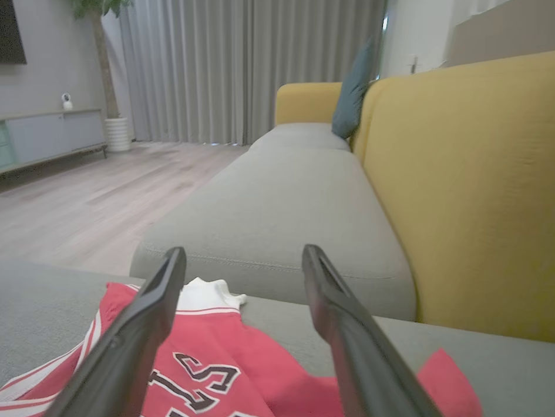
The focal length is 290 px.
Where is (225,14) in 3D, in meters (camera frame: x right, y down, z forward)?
(-0.569, -2.110, 3.245)

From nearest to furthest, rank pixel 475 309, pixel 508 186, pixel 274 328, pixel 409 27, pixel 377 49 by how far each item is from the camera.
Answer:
pixel 274 328 < pixel 508 186 < pixel 475 309 < pixel 409 27 < pixel 377 49

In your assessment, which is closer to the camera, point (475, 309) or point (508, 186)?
point (508, 186)

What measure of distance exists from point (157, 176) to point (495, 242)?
225.3 centimetres

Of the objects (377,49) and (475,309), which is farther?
(377,49)

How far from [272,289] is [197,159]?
2518 mm

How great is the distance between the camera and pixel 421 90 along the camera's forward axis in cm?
76.7

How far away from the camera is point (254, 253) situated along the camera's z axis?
20.93 inches

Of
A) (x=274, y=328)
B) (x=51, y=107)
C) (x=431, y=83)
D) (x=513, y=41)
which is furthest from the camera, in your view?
(x=51, y=107)

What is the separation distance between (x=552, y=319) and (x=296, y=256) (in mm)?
358

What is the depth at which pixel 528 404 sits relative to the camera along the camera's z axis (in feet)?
0.82

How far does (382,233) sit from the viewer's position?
0.64m

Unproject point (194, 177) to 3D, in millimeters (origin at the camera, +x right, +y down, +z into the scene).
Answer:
(-652, -241, 2242)

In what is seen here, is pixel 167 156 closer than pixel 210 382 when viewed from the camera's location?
No

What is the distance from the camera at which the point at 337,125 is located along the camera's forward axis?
5.838 ft

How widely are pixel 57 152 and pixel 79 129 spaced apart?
0.33 metres

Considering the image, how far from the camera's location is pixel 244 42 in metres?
3.32

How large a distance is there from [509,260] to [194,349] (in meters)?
0.41

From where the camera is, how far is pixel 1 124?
1.77m

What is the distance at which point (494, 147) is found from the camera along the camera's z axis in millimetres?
402

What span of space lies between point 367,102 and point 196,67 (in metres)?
2.64

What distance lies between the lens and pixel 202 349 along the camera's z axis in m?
0.26

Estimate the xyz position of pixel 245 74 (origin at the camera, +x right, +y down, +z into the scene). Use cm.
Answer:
(-37.4, -153.7, 343.3)
